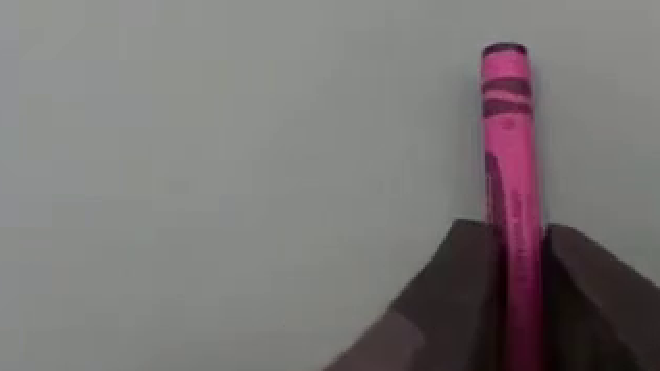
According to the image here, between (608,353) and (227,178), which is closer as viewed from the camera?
(608,353)

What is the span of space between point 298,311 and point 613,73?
5.4 cm

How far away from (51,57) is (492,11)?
6.6cm

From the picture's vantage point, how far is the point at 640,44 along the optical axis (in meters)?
0.087

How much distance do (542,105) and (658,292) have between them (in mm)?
30

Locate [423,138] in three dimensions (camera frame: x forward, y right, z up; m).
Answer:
(0.093, 0.013, 0.007)

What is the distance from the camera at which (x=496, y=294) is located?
0.082m

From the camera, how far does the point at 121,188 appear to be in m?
0.102

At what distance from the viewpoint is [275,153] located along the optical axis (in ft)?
0.320

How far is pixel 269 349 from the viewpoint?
3.69 inches

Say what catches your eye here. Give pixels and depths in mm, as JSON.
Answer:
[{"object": "purple crayon", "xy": [511, 178], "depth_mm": 90}]

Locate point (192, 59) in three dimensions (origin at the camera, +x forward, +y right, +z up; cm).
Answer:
(10.3, -1.9, 1.9)

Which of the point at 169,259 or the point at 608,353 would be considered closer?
the point at 608,353

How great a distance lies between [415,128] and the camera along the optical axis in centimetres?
9.3

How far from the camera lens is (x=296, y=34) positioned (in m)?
0.099

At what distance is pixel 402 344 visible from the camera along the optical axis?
6.8 cm
